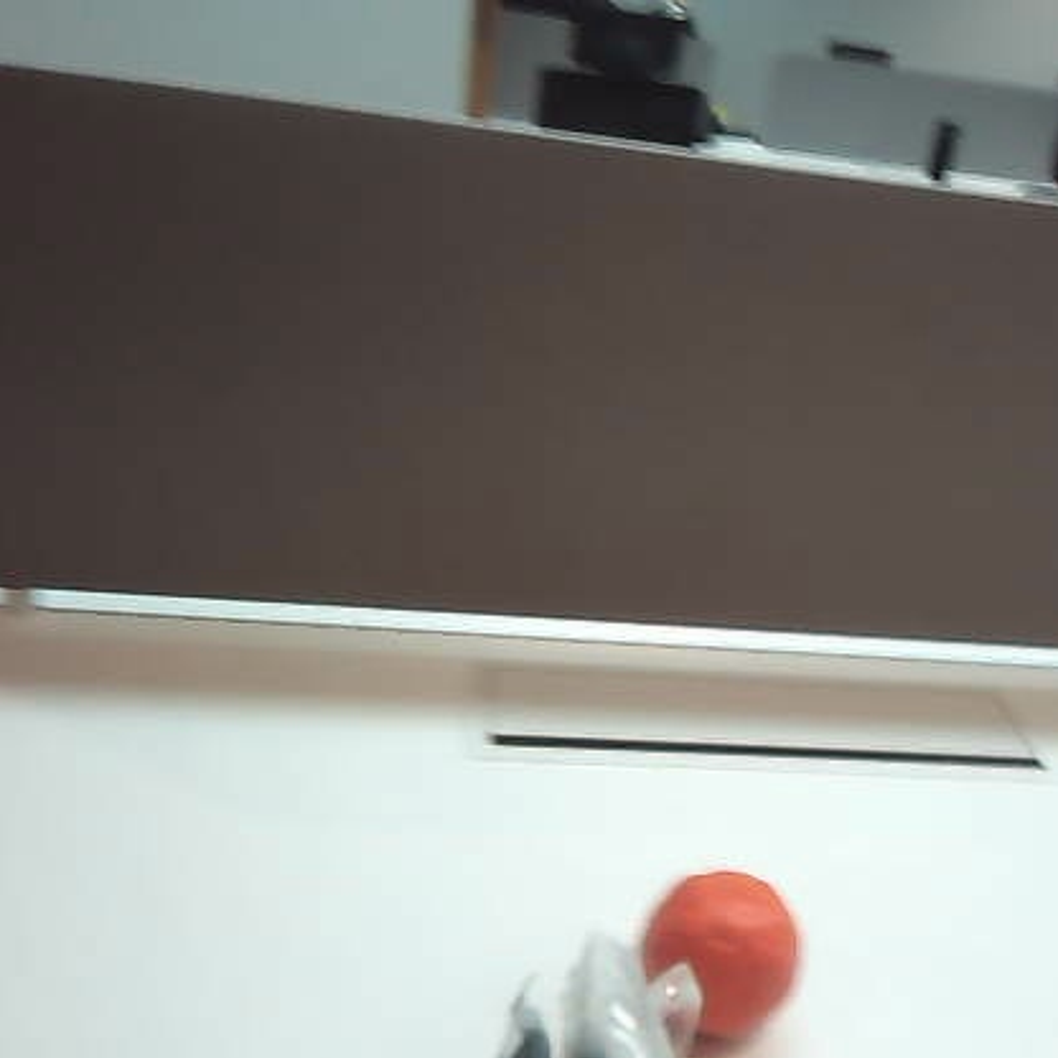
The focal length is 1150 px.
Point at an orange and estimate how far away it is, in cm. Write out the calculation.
Location: (728, 927)
Edge pixels: (673, 888), (775, 1005)
Apparent size = sqrt((775 - 673)^2 + (1005 - 888)^2) = 155 px
Real size ≈ 6.7 cm
Distance = focal length * real size / apparent size = 1150 * 6.7 / 155 = 49.7 cm
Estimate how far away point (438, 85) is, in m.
2.345
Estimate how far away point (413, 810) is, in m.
0.651
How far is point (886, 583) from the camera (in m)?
0.838
